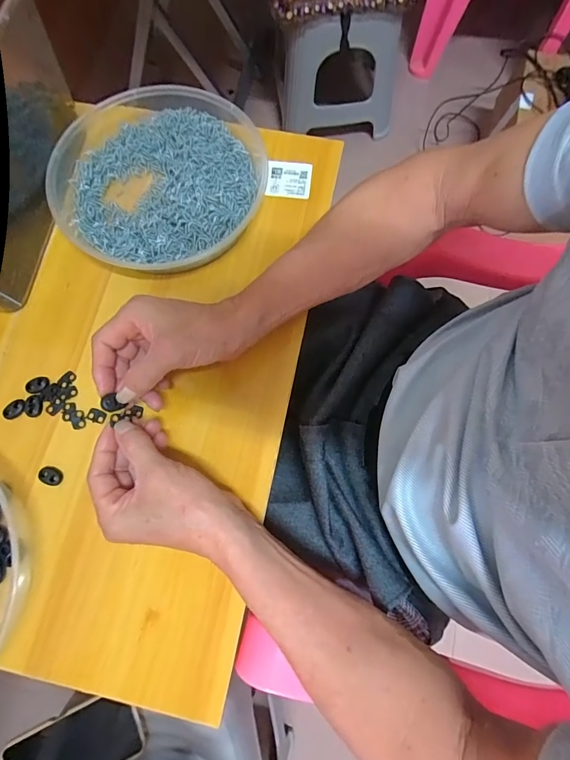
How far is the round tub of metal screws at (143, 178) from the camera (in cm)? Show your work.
Edge pixels: (45, 175), (268, 175)
Physical size ≈ 24.4 cm
Size in pixels = 268 − 45 = 223 px
Focal length ≈ 370 px
Depth = focal length × physical size / size in pixels = 370 × 24.4 / 223 = 40.5 cm
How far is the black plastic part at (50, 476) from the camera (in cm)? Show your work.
Edge pixels: (37, 476), (63, 476)
Physical size ≈ 2.4 cm
Size in pixels = 63 − 37 = 26 px
Depth = focal length × physical size / size in pixels = 370 × 2.4 / 26 = 34.2 cm
